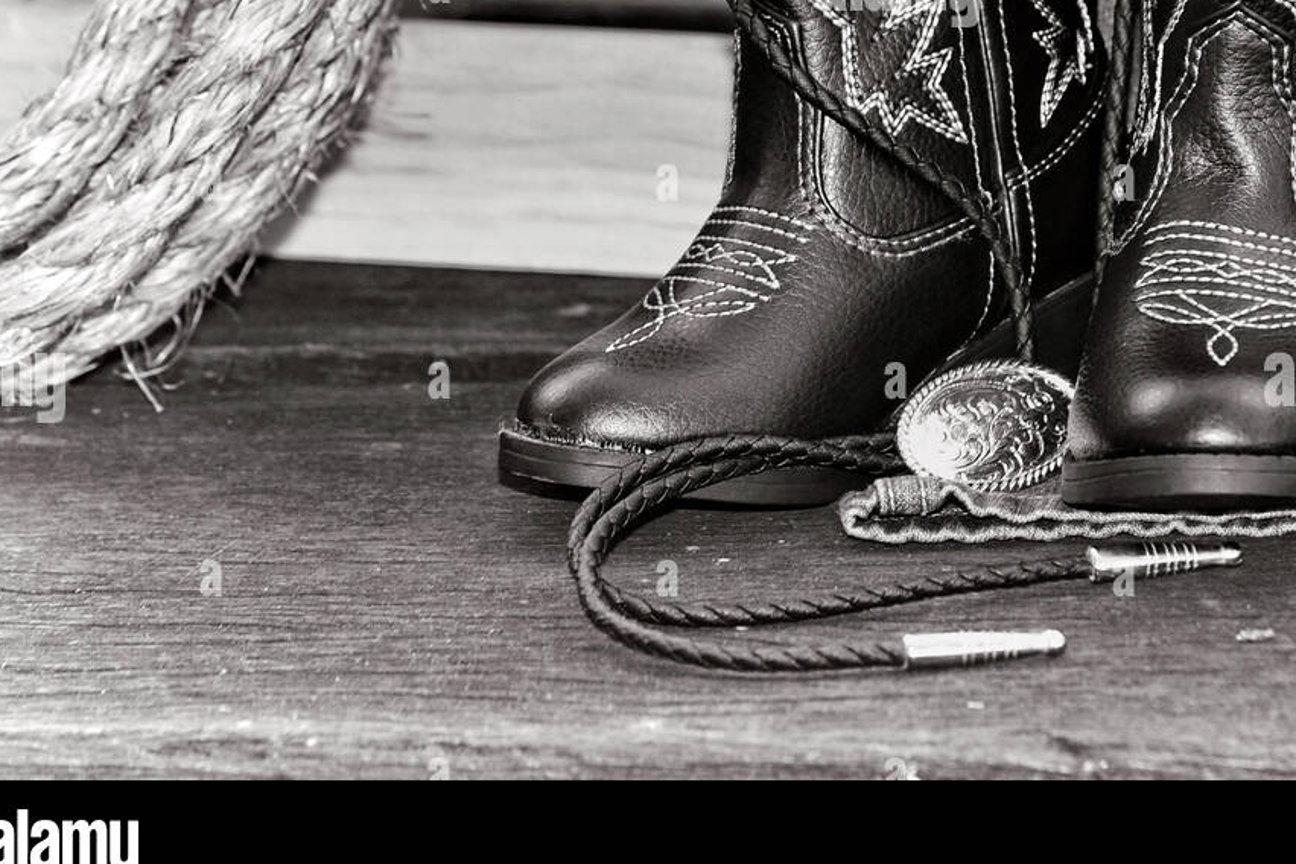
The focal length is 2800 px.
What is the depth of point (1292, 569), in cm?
51.7
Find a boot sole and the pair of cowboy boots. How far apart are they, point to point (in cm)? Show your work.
Boot sole: at (773, 487), depth ≈ 53.5 cm
Pair of cowboy boots: at (998, 47), depth ≈ 55.5 cm
Gap in the image plane ≈ 9.5 cm
Depth gap = 55.5 - 53.5 = 2.0 cm
Total distance = √(gap in the image plane² + depth gap²) = √(9.5² + 2.0²) = 9.7 cm
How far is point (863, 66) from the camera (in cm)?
54.3
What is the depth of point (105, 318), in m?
0.612
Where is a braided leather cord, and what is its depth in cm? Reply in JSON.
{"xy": [852, 451], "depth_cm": 53.8}
